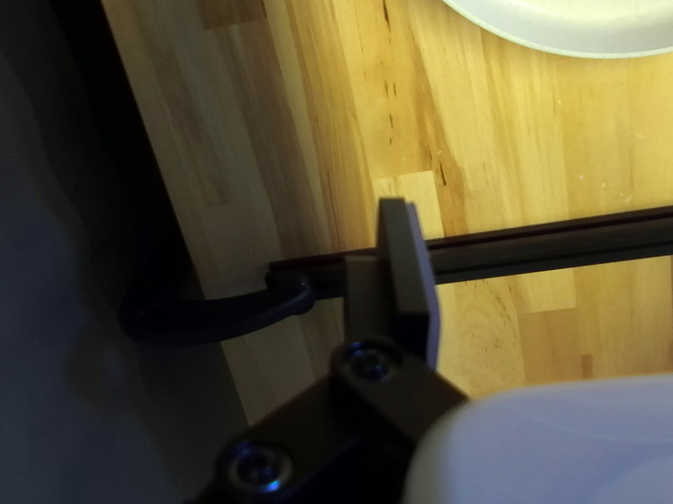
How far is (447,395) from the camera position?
0.318 feet

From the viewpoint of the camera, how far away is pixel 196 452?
604 millimetres

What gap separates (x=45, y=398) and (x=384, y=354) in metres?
0.389

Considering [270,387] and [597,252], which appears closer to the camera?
[597,252]

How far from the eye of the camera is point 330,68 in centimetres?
38.2

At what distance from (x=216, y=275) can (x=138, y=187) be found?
14.9cm

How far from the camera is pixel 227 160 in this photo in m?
0.414

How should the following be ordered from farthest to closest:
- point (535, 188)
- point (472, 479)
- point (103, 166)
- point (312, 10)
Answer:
point (103, 166), point (535, 188), point (312, 10), point (472, 479)

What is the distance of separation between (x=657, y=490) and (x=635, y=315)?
40.1 cm

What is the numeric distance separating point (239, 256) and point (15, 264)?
0.436 feet

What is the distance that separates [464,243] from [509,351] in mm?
85

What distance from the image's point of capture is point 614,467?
7.1cm

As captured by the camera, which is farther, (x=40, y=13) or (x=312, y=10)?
(x=40, y=13)

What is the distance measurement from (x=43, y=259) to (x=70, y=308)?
0.131 feet

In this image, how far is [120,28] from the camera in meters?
0.382

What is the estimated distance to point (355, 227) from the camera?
428mm

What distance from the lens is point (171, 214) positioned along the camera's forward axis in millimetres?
471

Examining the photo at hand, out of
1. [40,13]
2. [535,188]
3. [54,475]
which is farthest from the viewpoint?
[40,13]

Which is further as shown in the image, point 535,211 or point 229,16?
point 535,211

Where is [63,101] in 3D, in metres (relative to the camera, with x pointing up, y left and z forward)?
(0.104, 0.188, 0.492)

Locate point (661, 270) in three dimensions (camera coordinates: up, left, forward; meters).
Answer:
(-0.010, -0.187, 0.423)

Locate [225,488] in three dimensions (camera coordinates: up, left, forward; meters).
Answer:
(-0.029, 0.014, 0.091)

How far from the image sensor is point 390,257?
0.399 ft
